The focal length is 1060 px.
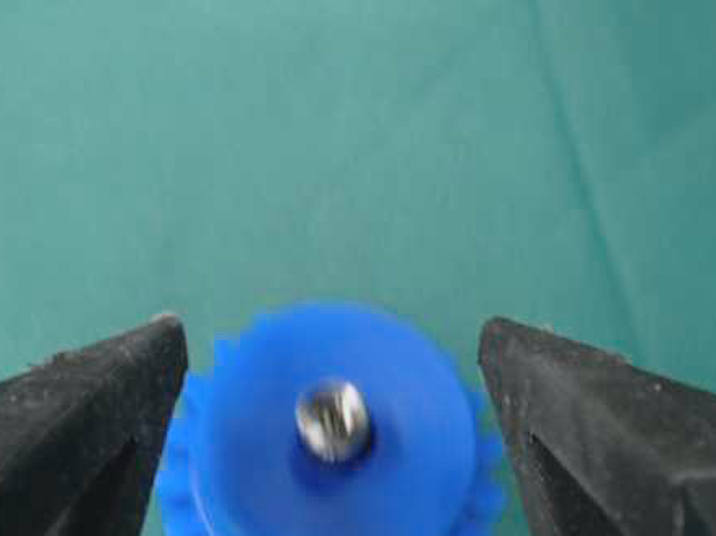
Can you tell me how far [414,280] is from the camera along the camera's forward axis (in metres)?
0.247

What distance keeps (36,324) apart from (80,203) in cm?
3.2

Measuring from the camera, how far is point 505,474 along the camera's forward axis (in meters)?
0.225

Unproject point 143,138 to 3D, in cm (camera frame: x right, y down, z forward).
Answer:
(-5.2, -3.2, 25.9)

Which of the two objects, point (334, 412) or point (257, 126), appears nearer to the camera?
point (334, 412)

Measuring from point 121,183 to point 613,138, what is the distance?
0.124m

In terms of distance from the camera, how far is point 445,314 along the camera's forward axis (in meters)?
0.243

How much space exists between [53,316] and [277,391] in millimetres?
75

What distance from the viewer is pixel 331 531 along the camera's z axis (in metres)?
0.171

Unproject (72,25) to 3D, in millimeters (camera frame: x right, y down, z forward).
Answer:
(-73, -62, 274)

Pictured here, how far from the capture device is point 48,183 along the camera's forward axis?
250 mm

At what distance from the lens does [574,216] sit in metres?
0.260

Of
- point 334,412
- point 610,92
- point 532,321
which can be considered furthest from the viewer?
point 610,92

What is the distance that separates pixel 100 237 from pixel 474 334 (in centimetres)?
8.9

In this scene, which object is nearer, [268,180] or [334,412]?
[334,412]

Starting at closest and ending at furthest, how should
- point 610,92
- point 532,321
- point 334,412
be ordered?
point 334,412
point 532,321
point 610,92

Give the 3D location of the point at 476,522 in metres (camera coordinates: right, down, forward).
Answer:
(0.021, 0.046, 0.189)

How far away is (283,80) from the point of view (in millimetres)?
272

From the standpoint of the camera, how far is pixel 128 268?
0.241 m

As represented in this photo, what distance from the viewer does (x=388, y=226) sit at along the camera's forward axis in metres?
0.254

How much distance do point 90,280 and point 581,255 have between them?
11.5 cm

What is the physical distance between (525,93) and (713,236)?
5.9 centimetres

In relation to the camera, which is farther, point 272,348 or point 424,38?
point 424,38
